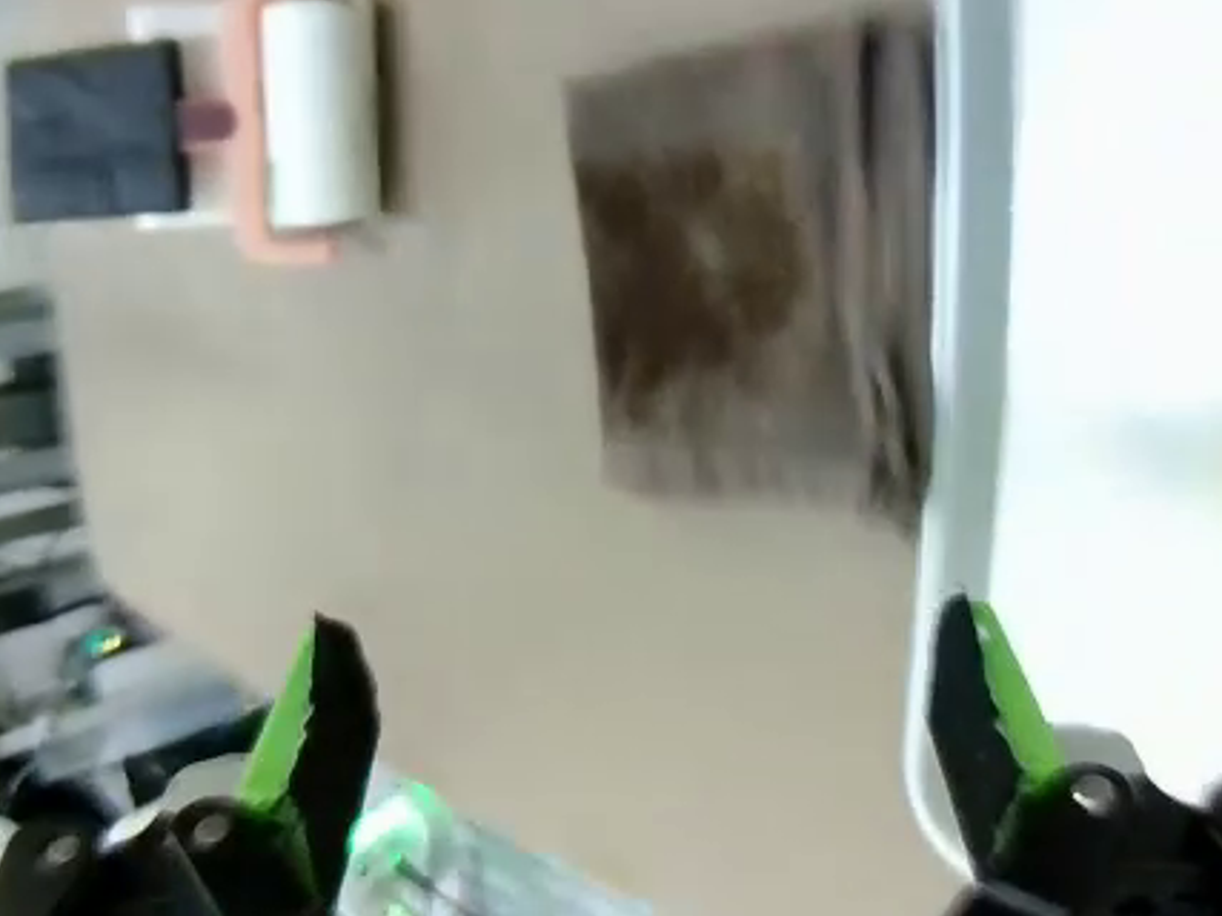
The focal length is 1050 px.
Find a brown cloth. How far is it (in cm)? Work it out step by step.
Position in the image: (751, 176)
Opposite edges: (748, 44), (748, 493)
Size in pixels = 493 - 44 = 449 px
Real size: about 16.2 cm
Distance from the camera = focal length * real size / size in pixels = 1050 * 16.2 / 449 = 37.9 cm
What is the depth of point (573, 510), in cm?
44.2
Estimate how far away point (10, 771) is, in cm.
188.6
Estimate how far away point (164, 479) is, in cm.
70.6
